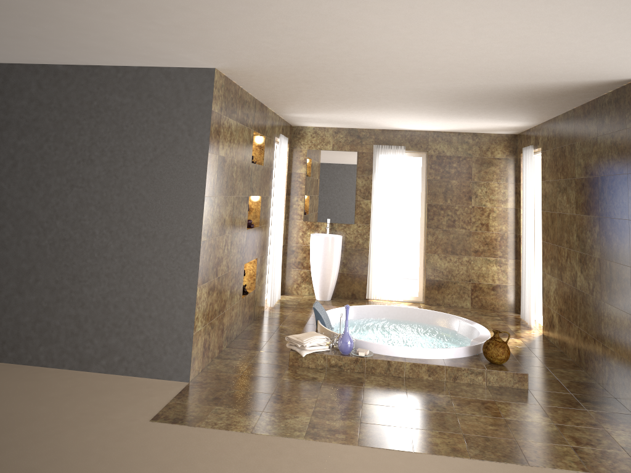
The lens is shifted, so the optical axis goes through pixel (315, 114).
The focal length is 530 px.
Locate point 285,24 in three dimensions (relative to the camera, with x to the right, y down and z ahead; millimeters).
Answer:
(-180, -538, 3210)

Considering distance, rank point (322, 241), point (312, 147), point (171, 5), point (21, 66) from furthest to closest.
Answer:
point (312, 147)
point (322, 241)
point (21, 66)
point (171, 5)

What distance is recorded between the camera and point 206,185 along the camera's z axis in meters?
4.35

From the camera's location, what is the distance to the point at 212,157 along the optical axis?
4.50m

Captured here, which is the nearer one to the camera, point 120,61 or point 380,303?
point 120,61

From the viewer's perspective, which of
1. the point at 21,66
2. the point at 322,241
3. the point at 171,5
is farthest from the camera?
the point at 322,241

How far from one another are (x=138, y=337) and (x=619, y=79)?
428 cm

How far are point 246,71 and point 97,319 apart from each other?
2353 millimetres

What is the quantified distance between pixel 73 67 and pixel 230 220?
1.98 m

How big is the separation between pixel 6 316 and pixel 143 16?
2967 millimetres

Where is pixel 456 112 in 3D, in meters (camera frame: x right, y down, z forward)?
(1.62, -0.02, 6.11)

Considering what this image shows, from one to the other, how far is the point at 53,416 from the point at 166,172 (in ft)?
5.94

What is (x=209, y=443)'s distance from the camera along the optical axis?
3.18 meters

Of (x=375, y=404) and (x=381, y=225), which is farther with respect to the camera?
(x=381, y=225)

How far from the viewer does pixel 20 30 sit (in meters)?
3.65

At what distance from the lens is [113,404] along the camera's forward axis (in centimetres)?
364

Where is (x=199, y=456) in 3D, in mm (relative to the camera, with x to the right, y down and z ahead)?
(-655, 1939, 3018)

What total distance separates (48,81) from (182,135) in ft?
4.36

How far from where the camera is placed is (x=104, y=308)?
4299mm

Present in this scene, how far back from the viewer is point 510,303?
7459 mm

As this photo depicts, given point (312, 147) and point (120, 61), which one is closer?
point (120, 61)

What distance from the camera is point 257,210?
20.7ft

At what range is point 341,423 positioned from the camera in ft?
11.6
